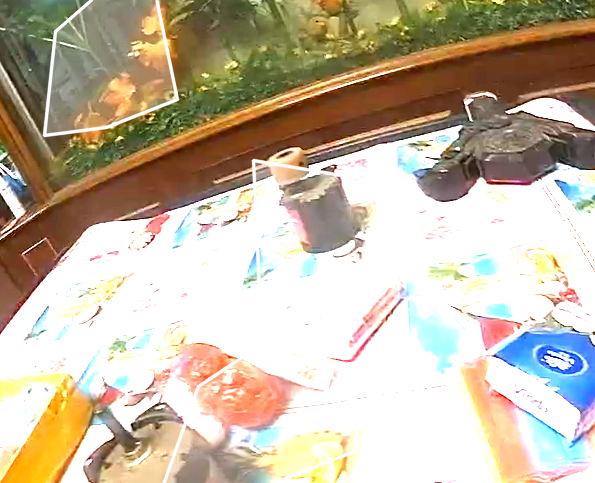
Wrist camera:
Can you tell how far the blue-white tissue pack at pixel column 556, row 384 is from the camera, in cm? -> 21.6 centimetres
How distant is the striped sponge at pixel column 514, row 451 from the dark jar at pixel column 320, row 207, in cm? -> 28.9 centimetres
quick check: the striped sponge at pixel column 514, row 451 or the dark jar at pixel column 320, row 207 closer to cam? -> the striped sponge
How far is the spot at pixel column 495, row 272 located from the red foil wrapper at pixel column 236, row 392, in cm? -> 20.7 centimetres
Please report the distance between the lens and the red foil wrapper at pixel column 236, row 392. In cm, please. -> 30.1 centimetres
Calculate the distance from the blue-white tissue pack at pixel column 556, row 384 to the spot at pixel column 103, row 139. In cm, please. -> 151.2 centimetres
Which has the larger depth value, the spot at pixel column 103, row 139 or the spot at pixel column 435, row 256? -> the spot at pixel column 103, row 139
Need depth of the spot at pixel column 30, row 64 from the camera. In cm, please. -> 143.0 centimetres
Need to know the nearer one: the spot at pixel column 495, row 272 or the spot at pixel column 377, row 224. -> the spot at pixel column 495, row 272
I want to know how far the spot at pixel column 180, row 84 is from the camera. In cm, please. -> 141.8 centimetres
